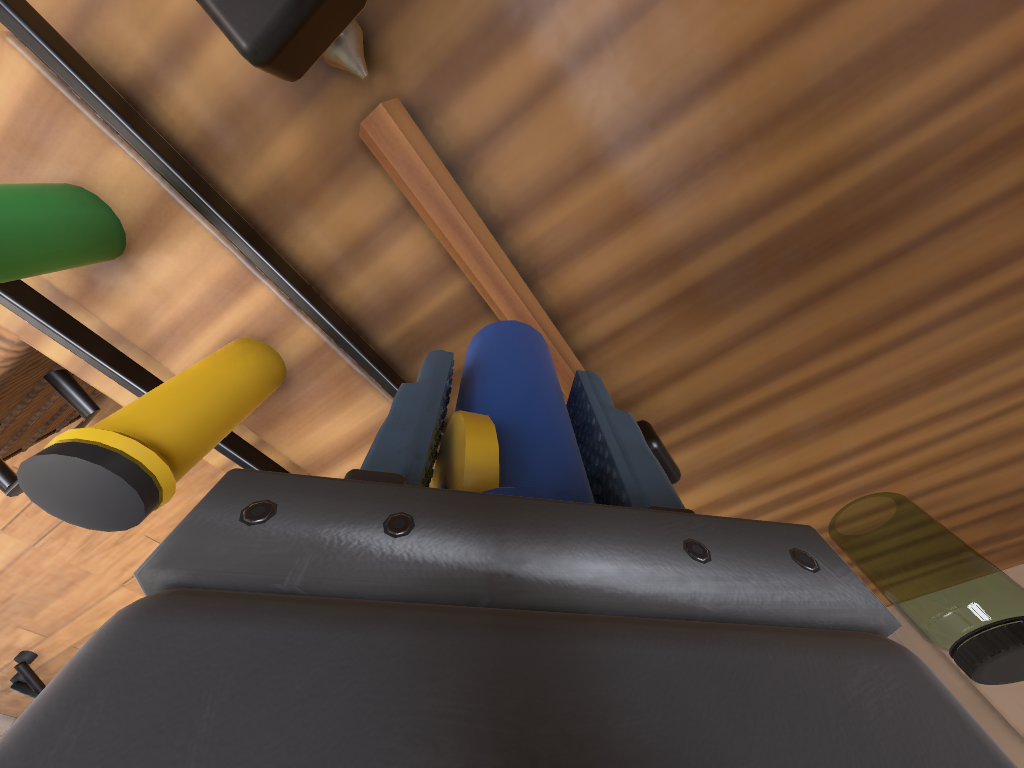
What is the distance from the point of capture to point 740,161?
244 millimetres

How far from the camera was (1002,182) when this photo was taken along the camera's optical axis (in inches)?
10.03

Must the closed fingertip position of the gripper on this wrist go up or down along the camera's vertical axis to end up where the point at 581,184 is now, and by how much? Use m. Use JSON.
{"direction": "up", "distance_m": 0.136}

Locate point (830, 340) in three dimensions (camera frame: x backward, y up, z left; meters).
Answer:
(-0.312, 0.038, -0.276)

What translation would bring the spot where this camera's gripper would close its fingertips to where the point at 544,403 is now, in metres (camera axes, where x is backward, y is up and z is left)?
(0.038, -0.007, -0.010)

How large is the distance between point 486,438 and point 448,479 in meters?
0.017

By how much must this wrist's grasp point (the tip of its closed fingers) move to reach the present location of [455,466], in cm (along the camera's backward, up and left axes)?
(6.5, -2.1, 1.4)

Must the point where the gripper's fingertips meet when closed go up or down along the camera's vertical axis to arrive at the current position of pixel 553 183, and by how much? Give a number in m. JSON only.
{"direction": "up", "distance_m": 0.136}

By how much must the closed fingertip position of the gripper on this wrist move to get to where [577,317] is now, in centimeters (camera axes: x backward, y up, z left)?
(-14.2, 5.3, -5.4)

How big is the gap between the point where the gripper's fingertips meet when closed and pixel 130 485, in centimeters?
17.3

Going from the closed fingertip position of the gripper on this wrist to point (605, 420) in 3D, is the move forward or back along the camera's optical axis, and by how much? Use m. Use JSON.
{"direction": "back", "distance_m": 0.034}

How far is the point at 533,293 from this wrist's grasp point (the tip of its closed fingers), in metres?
0.150

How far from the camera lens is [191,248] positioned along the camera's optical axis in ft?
0.755

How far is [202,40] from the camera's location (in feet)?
0.677

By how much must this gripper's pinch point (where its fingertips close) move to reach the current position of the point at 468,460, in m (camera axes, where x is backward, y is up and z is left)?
(0.073, -0.018, 0.010)

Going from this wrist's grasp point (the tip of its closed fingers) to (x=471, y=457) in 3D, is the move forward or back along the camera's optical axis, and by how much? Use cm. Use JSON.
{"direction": "back", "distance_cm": 7.2}

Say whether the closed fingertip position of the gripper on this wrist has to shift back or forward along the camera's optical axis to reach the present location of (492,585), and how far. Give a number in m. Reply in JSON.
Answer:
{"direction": "back", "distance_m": 0.102}

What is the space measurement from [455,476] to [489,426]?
1.5cm

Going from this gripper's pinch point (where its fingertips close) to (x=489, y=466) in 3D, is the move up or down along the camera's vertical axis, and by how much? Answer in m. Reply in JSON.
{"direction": "down", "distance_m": 0.020}

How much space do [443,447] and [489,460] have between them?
3.3 centimetres
